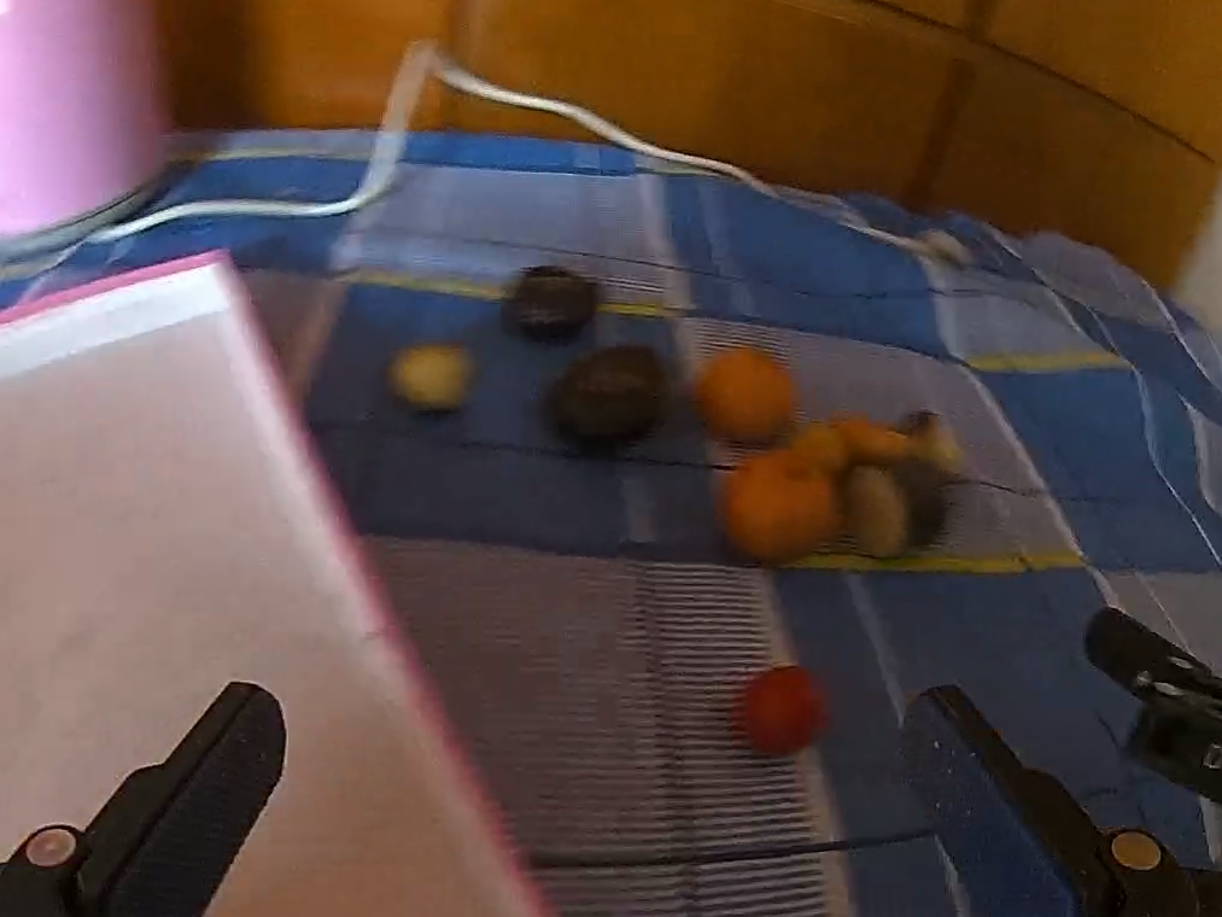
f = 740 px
the pink electric kettle at x=44, y=77 depth estimate (mm): 273
greater camera distance (the dark round fruit at x=547, y=305, the shallow pink-rimmed tray at x=77, y=519): dark round fruit
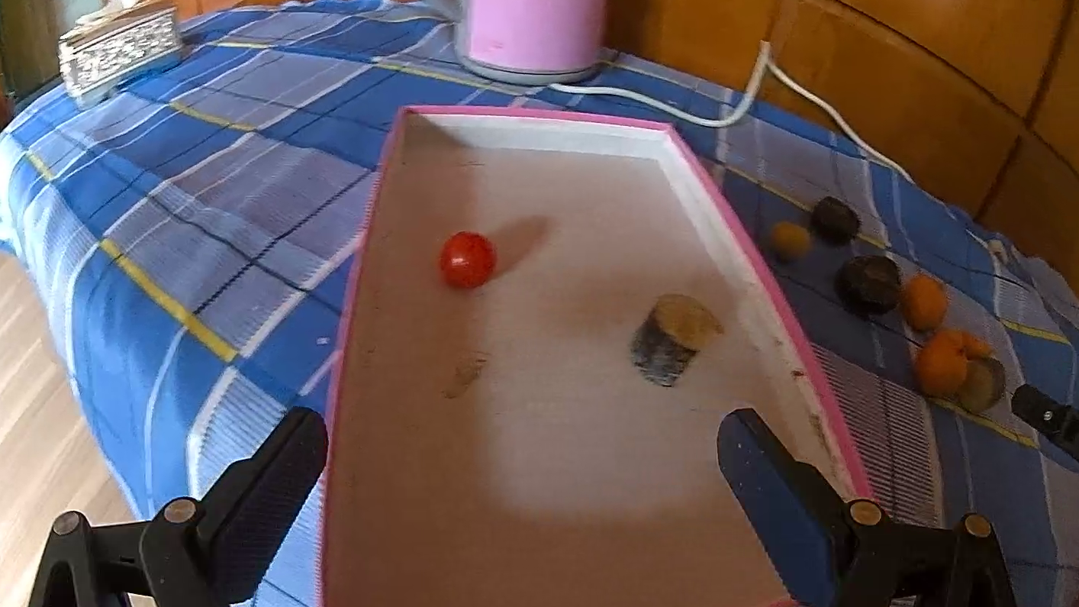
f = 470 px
the small red tomato at x=468, y=254 depth estimate (mm): 209
greater camera distance (the blue checked cloth at x=183, y=224, the pink-rimmed tray at x=531, y=506): blue checked cloth
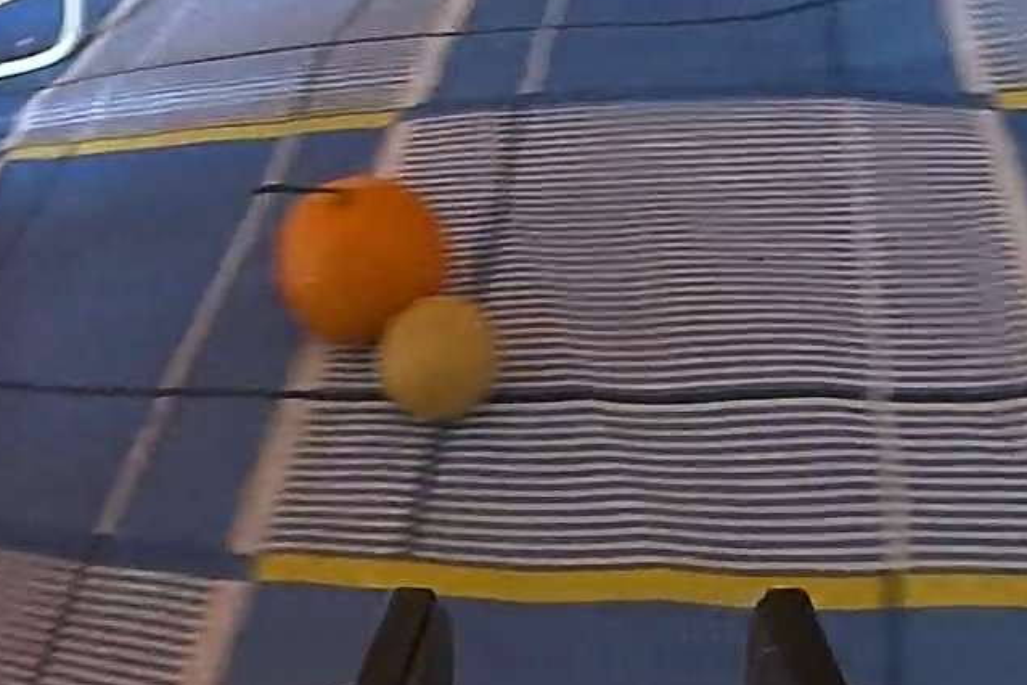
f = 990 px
the small pale yellow fruit at x=436, y=349 depth estimate (mm): 207
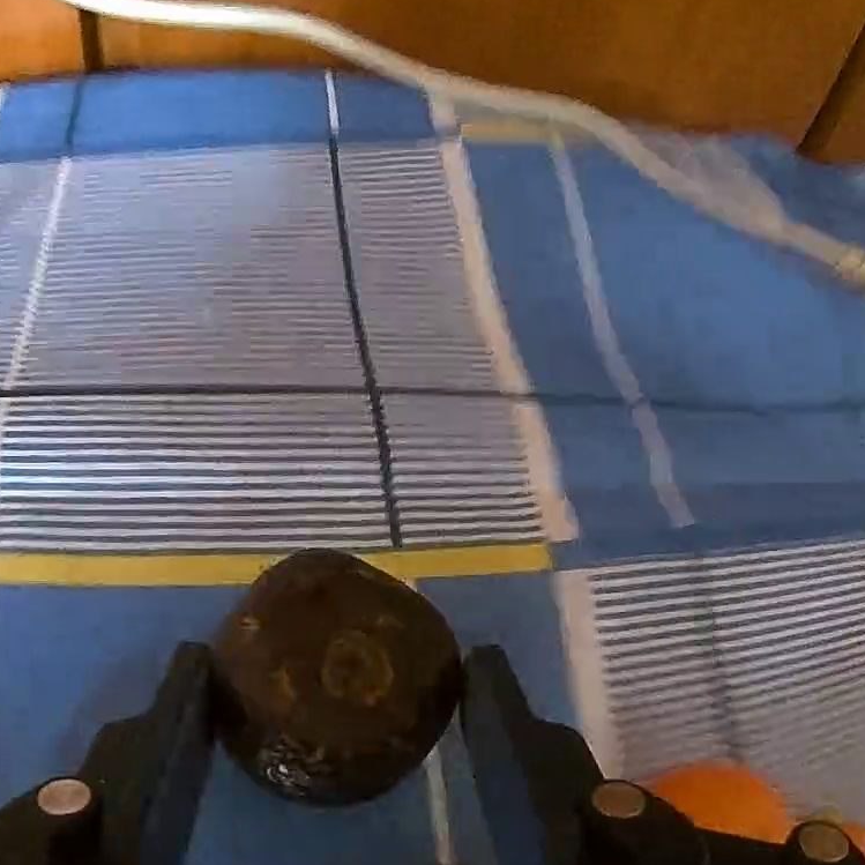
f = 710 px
the blue checked cloth at x=211, y=323 depth estimate (mm): 187
